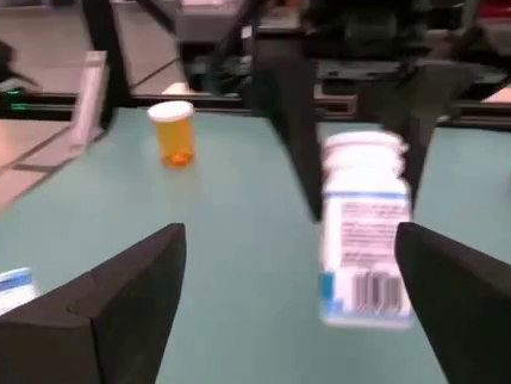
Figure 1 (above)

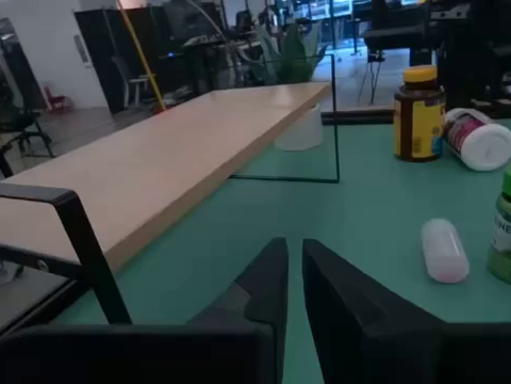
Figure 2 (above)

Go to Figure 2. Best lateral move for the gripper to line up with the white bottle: right.
